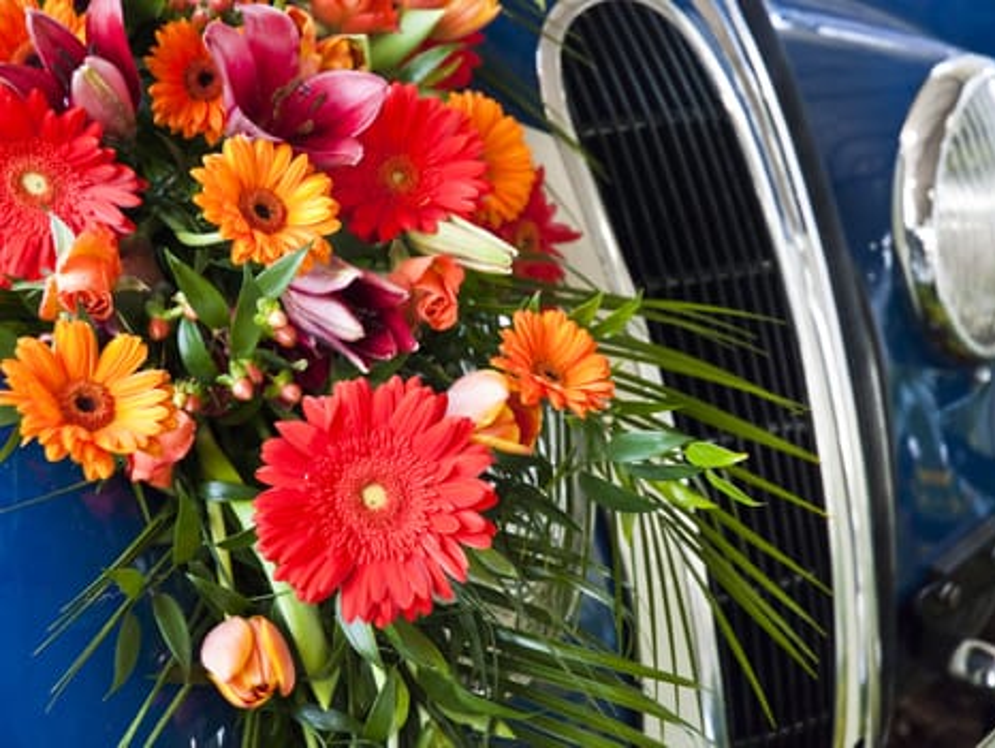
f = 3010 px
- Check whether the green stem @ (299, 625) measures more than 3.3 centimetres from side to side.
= No.
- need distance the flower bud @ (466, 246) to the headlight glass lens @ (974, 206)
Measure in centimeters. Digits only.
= 61
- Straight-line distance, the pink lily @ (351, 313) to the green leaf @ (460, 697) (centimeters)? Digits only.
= 19
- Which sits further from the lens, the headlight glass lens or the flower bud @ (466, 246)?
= headlight glass lens
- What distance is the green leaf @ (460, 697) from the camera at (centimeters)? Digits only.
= 141
